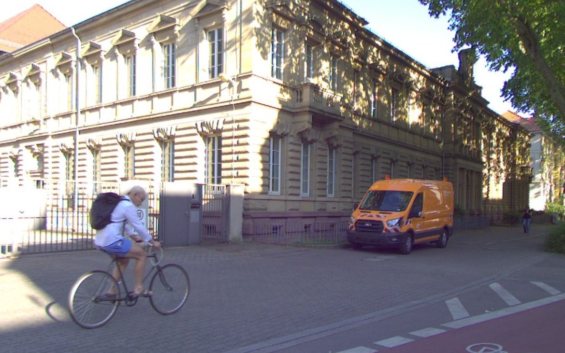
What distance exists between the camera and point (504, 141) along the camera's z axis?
5059cm

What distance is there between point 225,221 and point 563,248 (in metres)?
12.0

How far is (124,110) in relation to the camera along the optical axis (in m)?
22.4

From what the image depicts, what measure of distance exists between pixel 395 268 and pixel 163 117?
41.5 feet

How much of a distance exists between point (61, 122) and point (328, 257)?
18.9 m

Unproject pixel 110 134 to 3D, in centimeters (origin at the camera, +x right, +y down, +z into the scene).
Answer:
(-826, -192, 2281)

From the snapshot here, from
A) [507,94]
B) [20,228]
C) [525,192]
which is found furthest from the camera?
[525,192]

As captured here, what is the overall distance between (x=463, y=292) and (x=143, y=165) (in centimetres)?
1591

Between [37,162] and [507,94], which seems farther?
[507,94]

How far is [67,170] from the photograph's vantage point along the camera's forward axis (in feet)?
85.3

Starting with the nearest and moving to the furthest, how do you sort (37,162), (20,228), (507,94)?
(20,228) < (37,162) < (507,94)

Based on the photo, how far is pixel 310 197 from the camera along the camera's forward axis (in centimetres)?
2083

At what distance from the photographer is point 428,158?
32942 mm

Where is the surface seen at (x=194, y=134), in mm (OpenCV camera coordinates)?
(-3581, -1617, 19361)

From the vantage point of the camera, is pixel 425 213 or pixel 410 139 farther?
pixel 410 139

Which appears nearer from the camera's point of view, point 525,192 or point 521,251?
point 521,251

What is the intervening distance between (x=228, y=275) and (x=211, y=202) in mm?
9221

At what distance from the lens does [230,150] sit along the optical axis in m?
18.1

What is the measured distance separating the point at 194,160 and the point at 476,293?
1297cm

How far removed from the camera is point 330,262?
12.6 meters

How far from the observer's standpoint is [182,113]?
19885 millimetres

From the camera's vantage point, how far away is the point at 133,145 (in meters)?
22.4

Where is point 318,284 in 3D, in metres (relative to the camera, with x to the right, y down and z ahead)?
(0.69, 2.01, 9.23)
